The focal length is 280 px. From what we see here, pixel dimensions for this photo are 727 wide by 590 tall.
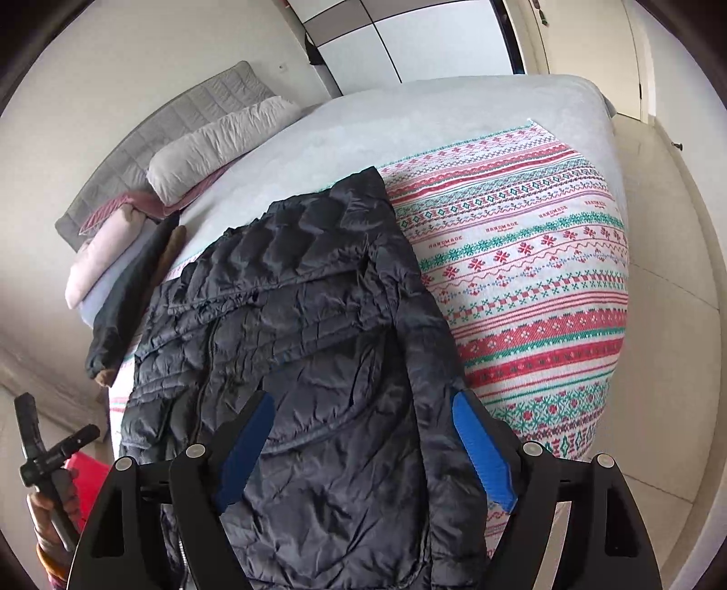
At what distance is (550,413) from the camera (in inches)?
6.56

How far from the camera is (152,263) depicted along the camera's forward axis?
68.7 centimetres

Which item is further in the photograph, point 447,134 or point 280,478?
point 447,134

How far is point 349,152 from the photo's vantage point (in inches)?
24.63

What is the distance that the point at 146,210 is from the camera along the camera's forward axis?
1009 millimetres

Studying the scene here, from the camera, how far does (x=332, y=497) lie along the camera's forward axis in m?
0.164

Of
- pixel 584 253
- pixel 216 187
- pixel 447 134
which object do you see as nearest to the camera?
pixel 584 253

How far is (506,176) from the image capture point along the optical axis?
34.3 cm

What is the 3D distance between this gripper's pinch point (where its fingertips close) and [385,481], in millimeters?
78

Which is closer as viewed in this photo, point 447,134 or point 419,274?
point 419,274

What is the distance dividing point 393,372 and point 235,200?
83.8 cm

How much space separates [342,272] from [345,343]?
0.112 m

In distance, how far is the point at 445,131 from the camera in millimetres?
509

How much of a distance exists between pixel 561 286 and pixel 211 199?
1.200 metres

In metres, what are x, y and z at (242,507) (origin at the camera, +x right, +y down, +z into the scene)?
(-0.109, 0.169, 0.188)

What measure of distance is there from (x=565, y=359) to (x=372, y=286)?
0.196 meters

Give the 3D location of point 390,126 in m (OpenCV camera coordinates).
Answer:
(0.067, -0.514, 0.639)

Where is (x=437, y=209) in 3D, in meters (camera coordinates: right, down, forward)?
(0.099, -0.147, 0.362)

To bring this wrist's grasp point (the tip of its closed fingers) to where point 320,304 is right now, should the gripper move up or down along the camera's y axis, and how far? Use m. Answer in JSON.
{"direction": "up", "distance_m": 0.048}

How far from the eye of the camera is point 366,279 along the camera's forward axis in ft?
0.969

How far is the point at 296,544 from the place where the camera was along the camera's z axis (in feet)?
0.481

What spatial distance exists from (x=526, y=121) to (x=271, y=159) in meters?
0.875

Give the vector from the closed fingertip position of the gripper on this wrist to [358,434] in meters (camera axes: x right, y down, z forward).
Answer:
(-0.006, 0.047, 0.057)

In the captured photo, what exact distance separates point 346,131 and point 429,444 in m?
0.887

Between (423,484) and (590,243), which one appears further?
(590,243)

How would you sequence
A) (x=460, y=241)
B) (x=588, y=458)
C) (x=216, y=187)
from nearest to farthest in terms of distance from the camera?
(x=588, y=458) < (x=460, y=241) < (x=216, y=187)

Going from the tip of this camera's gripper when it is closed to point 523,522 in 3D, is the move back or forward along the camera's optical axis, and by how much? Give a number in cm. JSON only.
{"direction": "back", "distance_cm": 8.6}
